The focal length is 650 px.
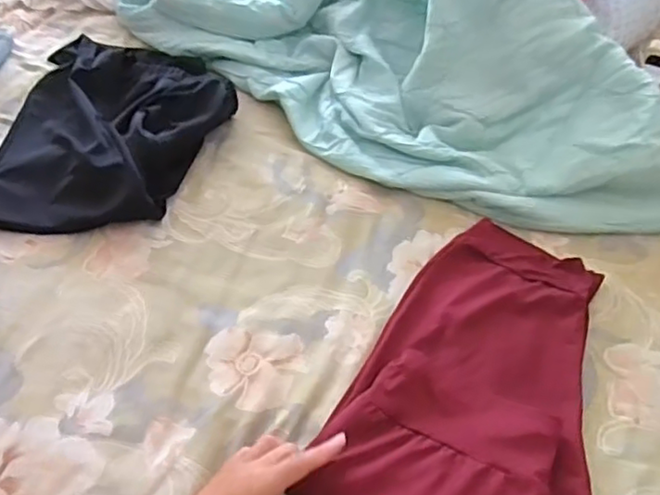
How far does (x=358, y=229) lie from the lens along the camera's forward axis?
0.838 meters

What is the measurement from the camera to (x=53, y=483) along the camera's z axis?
1.860 feet

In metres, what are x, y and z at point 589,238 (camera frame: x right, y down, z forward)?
(0.339, -0.011, 0.884)

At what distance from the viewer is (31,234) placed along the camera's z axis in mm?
786

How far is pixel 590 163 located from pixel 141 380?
0.634 m

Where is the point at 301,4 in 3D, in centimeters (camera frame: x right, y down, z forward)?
(-4.7, -38.9, 104.8)

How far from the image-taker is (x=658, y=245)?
2.872 ft

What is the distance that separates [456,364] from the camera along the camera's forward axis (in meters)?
0.685

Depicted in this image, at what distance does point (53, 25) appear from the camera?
3.774 ft

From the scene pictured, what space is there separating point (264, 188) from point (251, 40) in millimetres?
334

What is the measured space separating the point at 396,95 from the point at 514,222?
251mm

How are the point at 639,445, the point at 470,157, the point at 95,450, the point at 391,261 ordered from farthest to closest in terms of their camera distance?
the point at 470,157
the point at 391,261
the point at 639,445
the point at 95,450

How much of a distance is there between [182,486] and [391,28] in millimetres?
748

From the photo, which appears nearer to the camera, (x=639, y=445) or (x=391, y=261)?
(x=639, y=445)

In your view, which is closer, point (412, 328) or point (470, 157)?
point (412, 328)

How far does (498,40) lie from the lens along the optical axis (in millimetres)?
939

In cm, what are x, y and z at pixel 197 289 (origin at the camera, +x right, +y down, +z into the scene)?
(-15.5, 4.9, 74.9)

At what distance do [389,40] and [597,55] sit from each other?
29.8 centimetres

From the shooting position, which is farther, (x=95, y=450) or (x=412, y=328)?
(x=412, y=328)

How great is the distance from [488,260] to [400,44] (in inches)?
16.21

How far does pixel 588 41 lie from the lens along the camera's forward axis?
0.948 m

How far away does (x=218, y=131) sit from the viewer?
965 millimetres

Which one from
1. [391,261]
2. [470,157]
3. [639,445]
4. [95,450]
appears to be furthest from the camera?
[470,157]
